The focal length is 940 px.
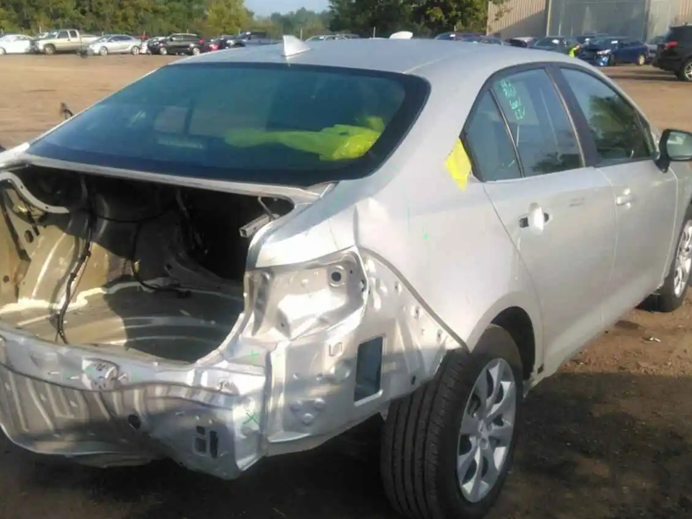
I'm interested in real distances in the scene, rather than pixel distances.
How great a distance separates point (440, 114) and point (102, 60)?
46584mm

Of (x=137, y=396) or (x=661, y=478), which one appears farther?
(x=661, y=478)

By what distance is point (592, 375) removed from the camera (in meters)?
5.04

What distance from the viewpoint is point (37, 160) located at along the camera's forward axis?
3.61m

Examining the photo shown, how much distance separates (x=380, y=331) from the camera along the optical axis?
293 cm

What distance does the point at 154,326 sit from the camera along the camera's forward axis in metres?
3.99

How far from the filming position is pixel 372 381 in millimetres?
2974

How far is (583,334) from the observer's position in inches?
170

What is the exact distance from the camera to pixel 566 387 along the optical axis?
4.87 meters

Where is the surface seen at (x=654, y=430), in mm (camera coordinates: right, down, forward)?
(1439, 797, 4394)

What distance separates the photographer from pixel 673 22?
5316 cm

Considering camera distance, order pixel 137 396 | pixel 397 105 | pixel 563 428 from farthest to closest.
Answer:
pixel 563 428 → pixel 397 105 → pixel 137 396

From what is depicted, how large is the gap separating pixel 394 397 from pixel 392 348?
0.59 ft

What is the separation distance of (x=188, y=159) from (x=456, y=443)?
1.39m

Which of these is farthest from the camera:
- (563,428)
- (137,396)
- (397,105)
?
(563,428)

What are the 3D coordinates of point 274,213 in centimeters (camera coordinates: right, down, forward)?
(-23, -15, 304)

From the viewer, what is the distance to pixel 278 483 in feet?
12.6

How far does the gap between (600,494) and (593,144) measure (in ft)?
5.30

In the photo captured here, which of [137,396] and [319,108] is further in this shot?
[319,108]

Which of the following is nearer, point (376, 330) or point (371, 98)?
point (376, 330)

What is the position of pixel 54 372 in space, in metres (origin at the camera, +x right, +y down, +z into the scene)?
(-0.95, 0.37, 3.05)

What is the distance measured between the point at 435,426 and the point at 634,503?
42.5 inches

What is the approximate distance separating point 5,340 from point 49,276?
0.80 metres
